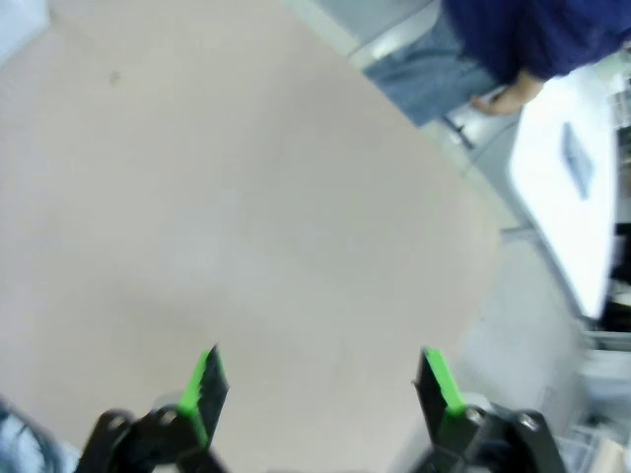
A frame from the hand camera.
In terms of distance from the camera, does the spot at (x=337, y=12) exceed the spot at (x=551, y=207)? Yes or no?
yes

Depth reading at the spot at (x=109, y=293)?
30.9 cm

Which object lies further away from the lens, the spot at (x=605, y=129) or the spot at (x=436, y=75)?
the spot at (x=605, y=129)

What's the distance from my viewpoint to the spot at (x=391, y=436)?
44.8 cm

